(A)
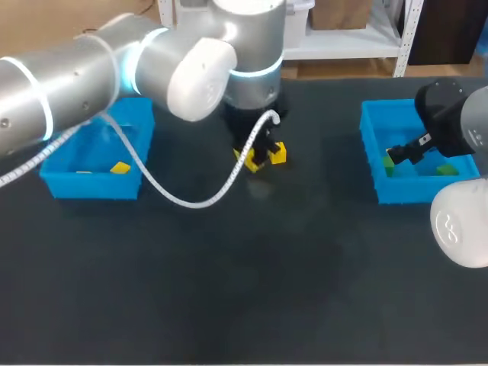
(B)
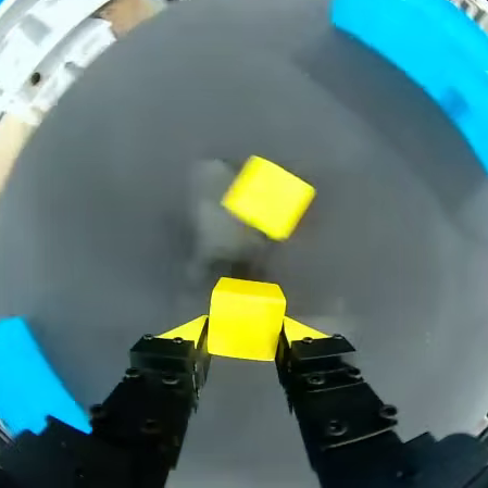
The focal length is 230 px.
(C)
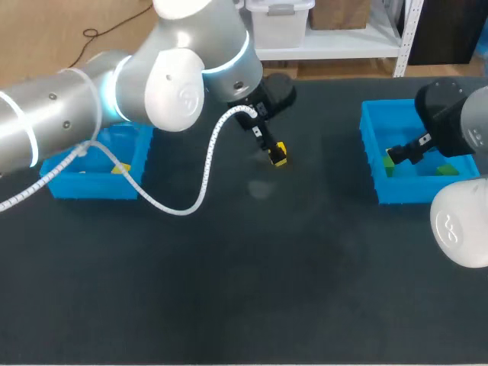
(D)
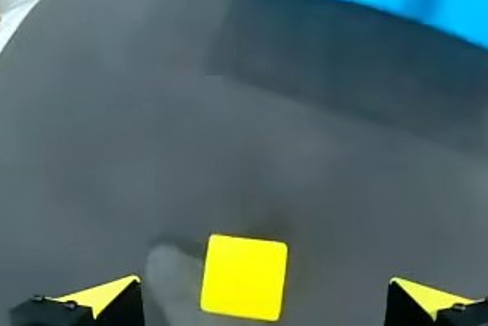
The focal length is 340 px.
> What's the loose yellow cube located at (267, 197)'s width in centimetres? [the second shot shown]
3.9
